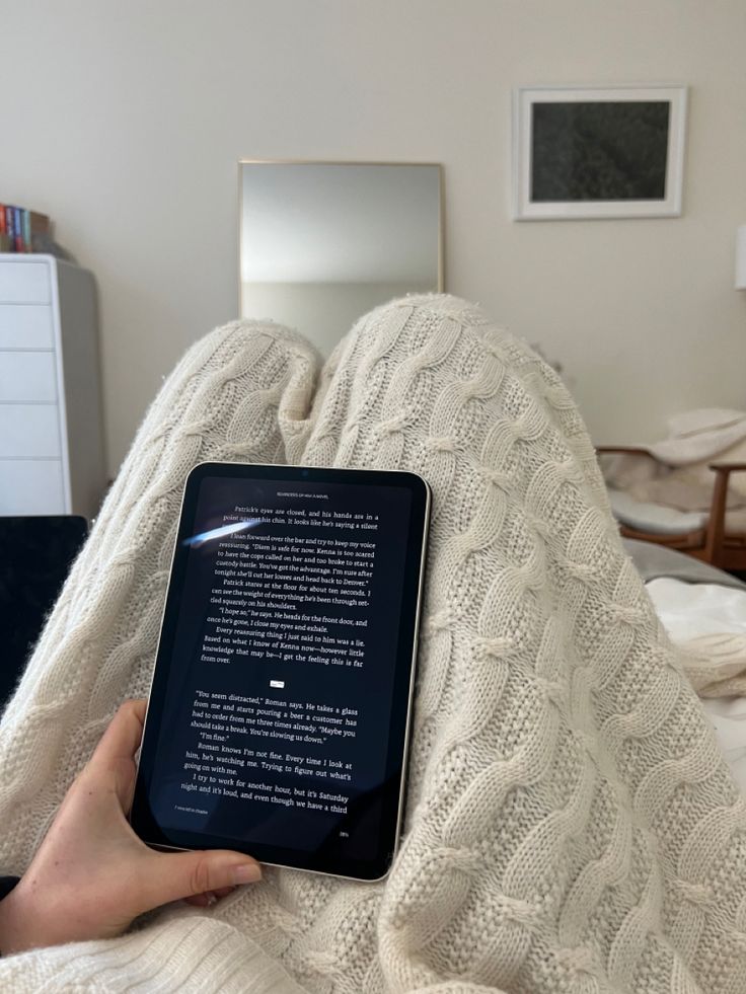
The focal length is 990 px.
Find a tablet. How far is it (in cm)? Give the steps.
Position in the image: (286, 667)
Opposite edges: (262, 858), (313, 469)
Size in pixels = √((313 - 262)² + (858 - 469)²) = 392 px
Actual size ≈ 18.5 cm
Distance from the camera = focal length · actual size / size in pixels = 990 · 18.5 / 392 = 46.7 cm
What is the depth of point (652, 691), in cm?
47.7
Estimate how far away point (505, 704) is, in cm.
44.7
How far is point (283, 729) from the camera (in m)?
0.462
